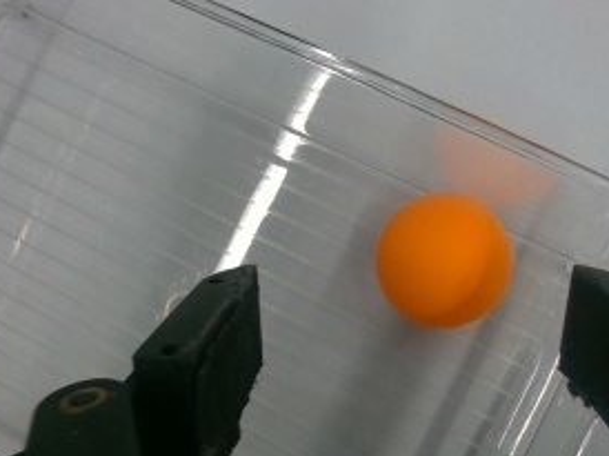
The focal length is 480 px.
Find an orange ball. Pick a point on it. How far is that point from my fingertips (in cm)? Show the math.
Where the fingertips would meet: at (412, 299), depth ≈ 11.4 cm
Orange ball: at (445, 250), depth ≈ 13.1 cm
Forward = object depth - fingertip depth = 13.1 - 11.4 = 1.7 cm
Right of the fingertips ≈ 1.1 cm
Down from the fingertips ≈ -1.2 cm
Total distance = √(forward² + right² + down²) = √(1.7² + 1.1² + (-1.2)²) = 2.4 cm
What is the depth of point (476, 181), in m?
0.17
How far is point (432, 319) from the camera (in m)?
0.14
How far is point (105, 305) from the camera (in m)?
0.19
